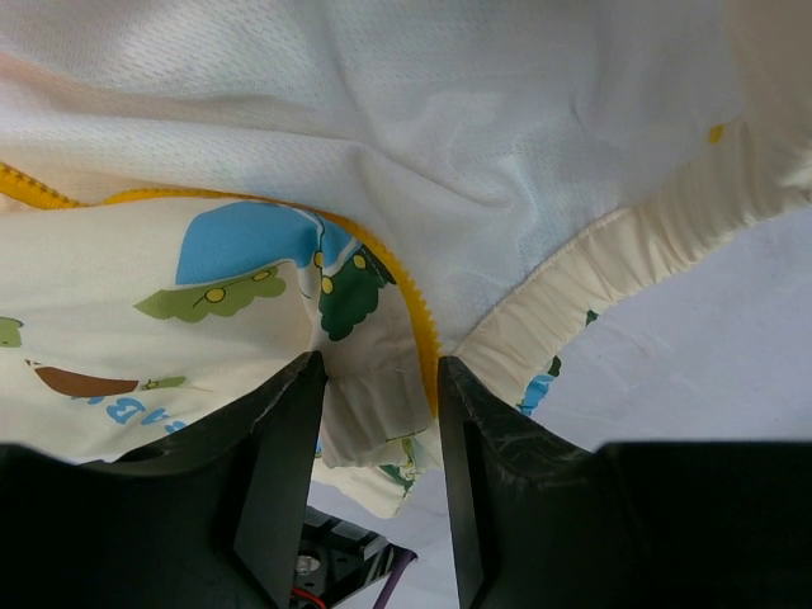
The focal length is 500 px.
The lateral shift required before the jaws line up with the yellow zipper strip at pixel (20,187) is 4.1 inches to the left.
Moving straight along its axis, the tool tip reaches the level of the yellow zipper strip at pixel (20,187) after 1.4 inches.
